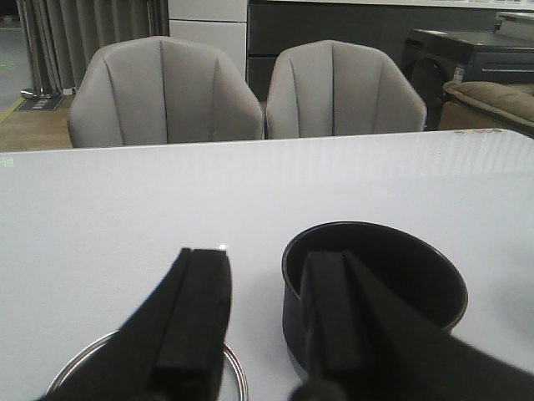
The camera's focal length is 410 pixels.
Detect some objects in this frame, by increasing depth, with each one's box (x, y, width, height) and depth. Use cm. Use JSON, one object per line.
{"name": "black pot", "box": [282, 221, 185, 146], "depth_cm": 44.1}
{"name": "beige upholstered chair", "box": [68, 37, 196, 110], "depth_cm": 109.3}
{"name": "beige upholstered chair", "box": [266, 40, 160, 99], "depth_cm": 122.4}
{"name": "beige cushion", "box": [444, 81, 90, 46], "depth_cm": 153.7}

